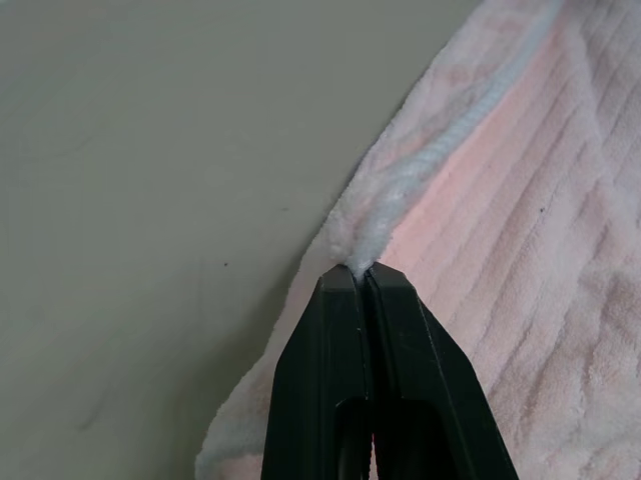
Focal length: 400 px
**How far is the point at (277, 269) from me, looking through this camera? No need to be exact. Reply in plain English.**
The point at (277, 269) lies at roughly 7 inches from the camera.

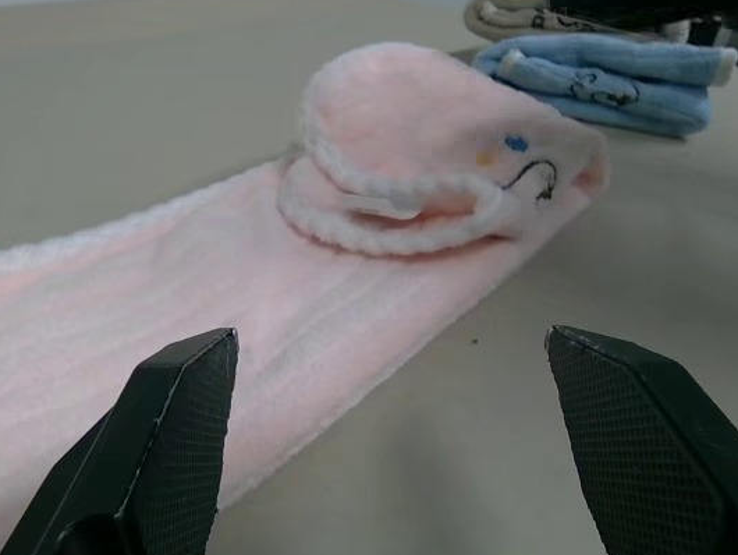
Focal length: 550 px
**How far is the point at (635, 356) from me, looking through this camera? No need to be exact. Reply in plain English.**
The point at (635, 356) lies at roughly 3 inches from the camera.

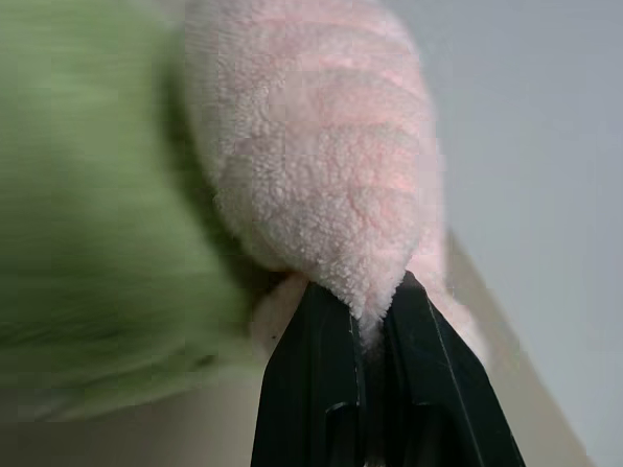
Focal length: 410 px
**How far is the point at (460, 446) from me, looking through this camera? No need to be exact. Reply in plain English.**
The point at (460, 446) lies at roughly 2 inches from the camera.

